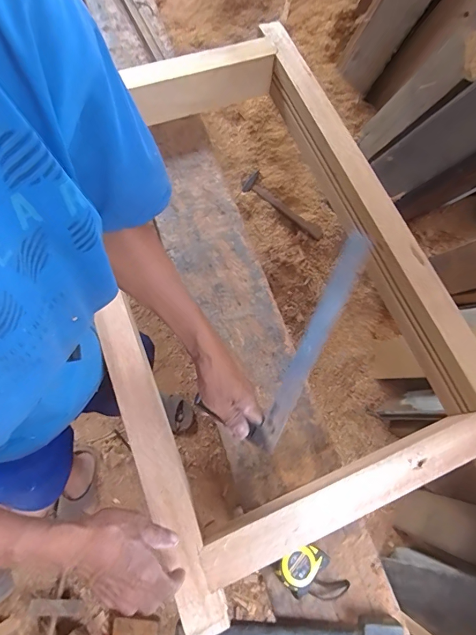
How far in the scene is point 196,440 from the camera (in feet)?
4.026

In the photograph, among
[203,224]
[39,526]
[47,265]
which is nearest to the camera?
[47,265]

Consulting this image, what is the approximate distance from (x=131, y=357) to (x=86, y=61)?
0.417 metres

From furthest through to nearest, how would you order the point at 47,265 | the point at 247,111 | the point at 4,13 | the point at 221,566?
the point at 247,111 → the point at 221,566 → the point at 47,265 → the point at 4,13

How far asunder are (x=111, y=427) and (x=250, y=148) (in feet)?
3.168

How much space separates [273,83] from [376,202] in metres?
0.382

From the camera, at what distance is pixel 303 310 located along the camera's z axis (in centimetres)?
113.1

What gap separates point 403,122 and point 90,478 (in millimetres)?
1286

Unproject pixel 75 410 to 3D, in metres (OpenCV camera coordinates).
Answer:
(-0.240, 0.138, 0.570)

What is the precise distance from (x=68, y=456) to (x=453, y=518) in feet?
2.827

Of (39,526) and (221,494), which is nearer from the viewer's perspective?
(39,526)

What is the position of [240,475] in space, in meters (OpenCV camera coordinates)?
(0.005, 0.263, 0.640)

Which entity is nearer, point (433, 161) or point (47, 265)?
point (47, 265)

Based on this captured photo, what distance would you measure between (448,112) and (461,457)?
0.691 meters

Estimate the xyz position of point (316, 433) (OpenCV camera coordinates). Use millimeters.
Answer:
(137, 202, 672)

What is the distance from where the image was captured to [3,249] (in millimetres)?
279

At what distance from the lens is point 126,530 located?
42.7 centimetres

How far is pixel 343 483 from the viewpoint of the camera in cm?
55.7

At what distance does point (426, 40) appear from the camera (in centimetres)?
84.3

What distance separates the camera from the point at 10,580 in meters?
1.042

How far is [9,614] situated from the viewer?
3.423 feet

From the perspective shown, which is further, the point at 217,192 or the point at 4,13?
the point at 217,192

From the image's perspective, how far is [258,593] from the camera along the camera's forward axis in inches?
41.42
